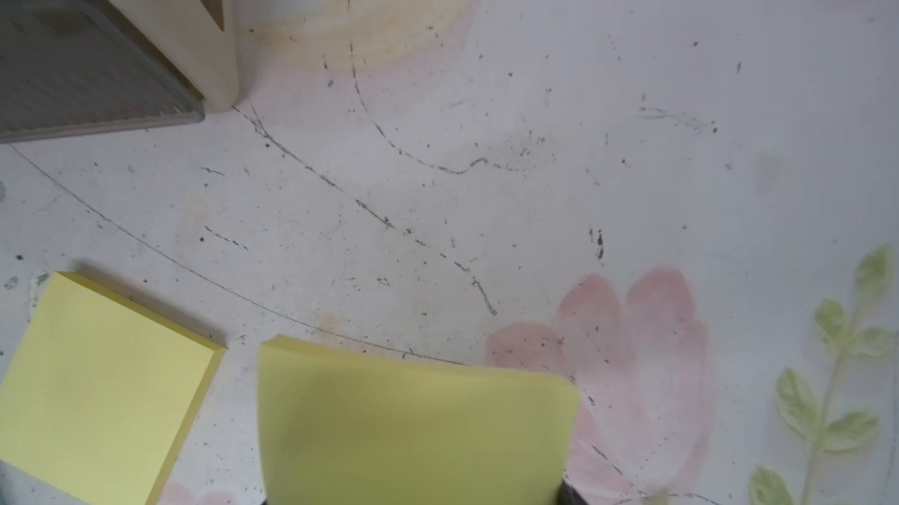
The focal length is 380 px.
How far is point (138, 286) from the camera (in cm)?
17.5
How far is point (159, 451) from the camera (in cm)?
16.3
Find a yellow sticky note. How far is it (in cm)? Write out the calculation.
Pixel: (109, 375)
Edge pixels: (13, 356), (185, 436)
Size in pixels = √((185 − 13)² + (436 − 356)²) = 190 px
Real size ≈ 7.9 cm
Depth = focal length × real size / size in pixels = 380 × 7.9 / 190 = 15.8 cm
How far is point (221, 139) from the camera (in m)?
0.177
